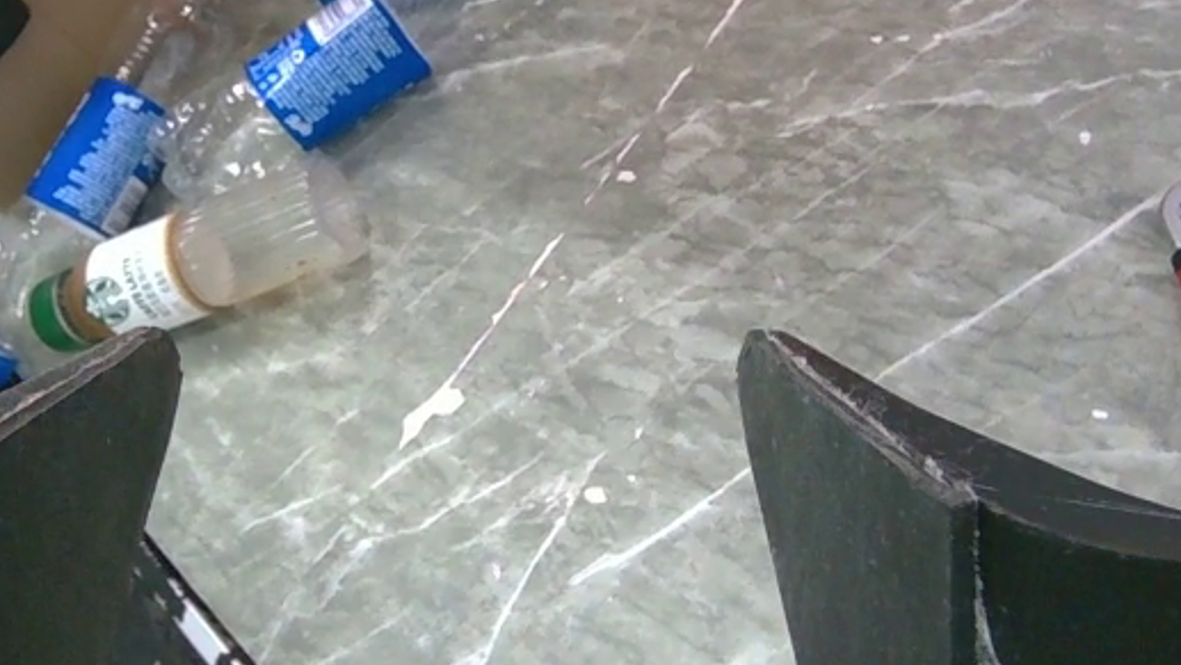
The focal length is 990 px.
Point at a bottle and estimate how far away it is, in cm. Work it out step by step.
Pixel: (414, 19)
Endpoints: (332, 3), (388, 100)
Apparent size = √((388 − 332)² + (100 − 3)²) = 112 px
Physical size ≈ 5.5 cm
Distance = focal length × physical size / apparent size = 990 × 5.5 / 112 = 48.6 cm
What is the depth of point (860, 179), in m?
0.395
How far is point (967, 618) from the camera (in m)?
0.078
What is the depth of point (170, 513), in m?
0.449
